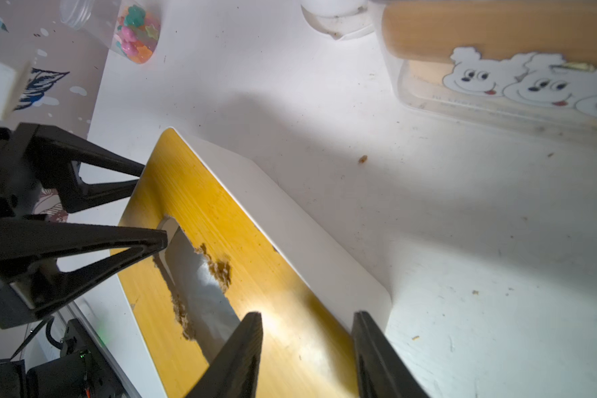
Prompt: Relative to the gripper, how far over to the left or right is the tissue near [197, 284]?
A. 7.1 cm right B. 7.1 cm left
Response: B.

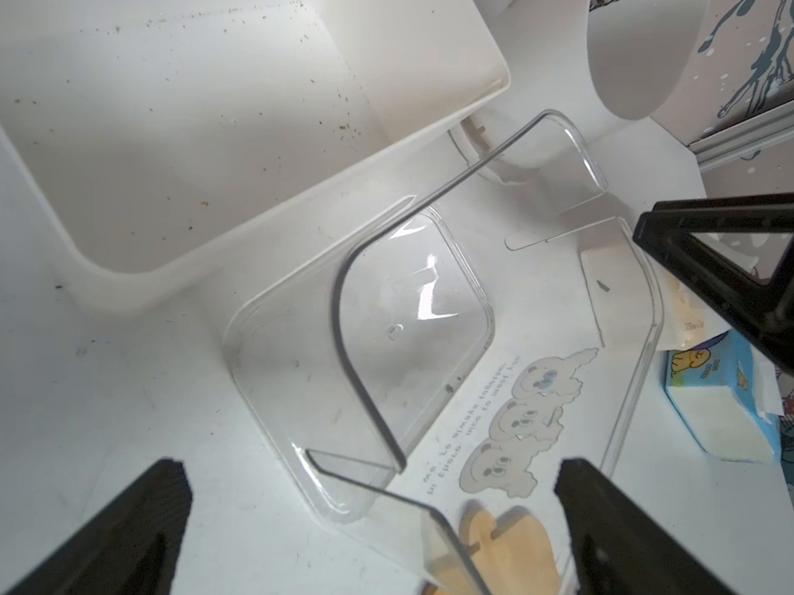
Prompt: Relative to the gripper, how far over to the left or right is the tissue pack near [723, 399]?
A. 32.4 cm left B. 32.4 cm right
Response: B.

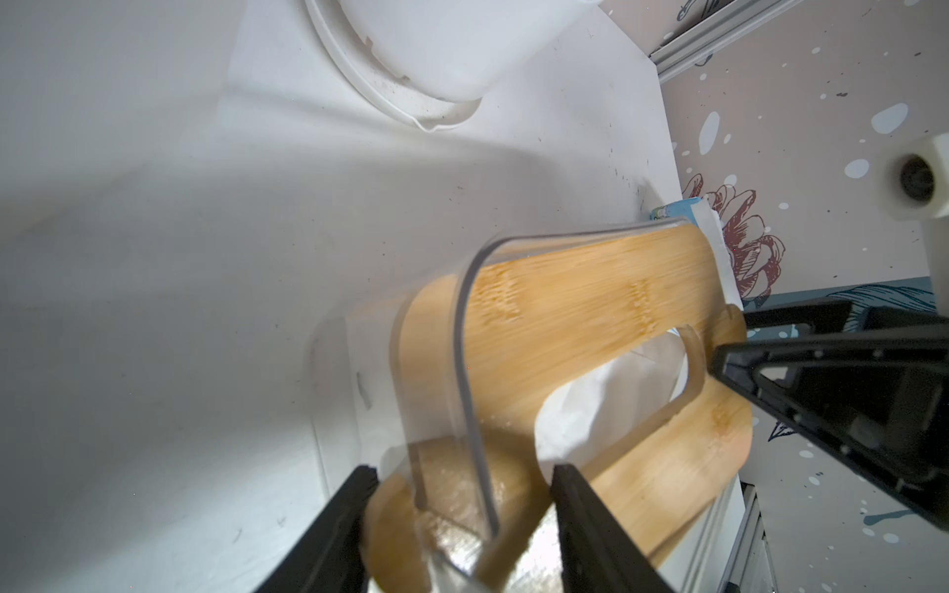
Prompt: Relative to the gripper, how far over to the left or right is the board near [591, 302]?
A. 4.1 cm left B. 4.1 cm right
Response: B.

